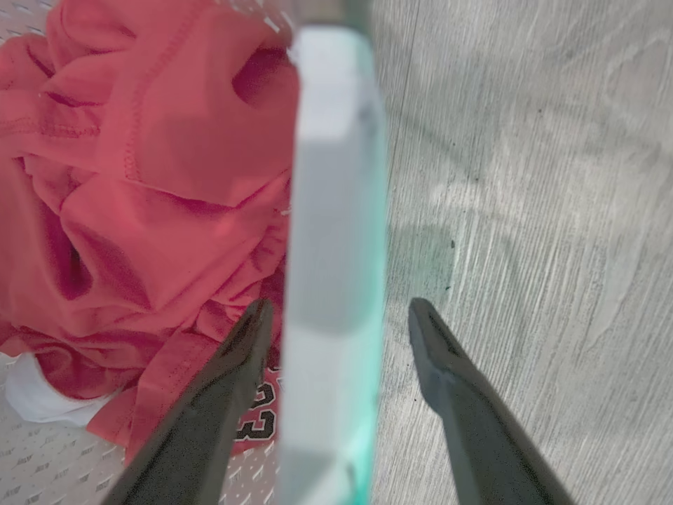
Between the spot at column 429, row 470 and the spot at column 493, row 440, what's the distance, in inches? About 7.7 inches.
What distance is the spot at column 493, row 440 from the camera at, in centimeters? I'd estimate 6.5 centimeters.
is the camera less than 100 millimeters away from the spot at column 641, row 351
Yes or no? No.
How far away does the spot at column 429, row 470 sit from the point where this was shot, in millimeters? Its depth is about 225 millimeters.
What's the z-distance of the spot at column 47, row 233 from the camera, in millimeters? Its depth is about 137 millimeters.
